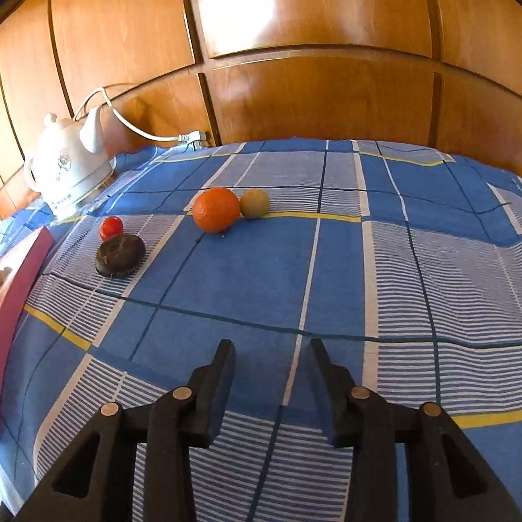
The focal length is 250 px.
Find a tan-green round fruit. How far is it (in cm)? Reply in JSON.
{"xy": [255, 204], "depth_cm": 20.1}
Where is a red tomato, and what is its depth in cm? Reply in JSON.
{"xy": [111, 227], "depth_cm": 20.6}
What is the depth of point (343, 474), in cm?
7.8
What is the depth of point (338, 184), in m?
0.232
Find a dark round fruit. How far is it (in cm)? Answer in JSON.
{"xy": [120, 255], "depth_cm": 16.8}
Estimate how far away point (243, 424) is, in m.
0.100
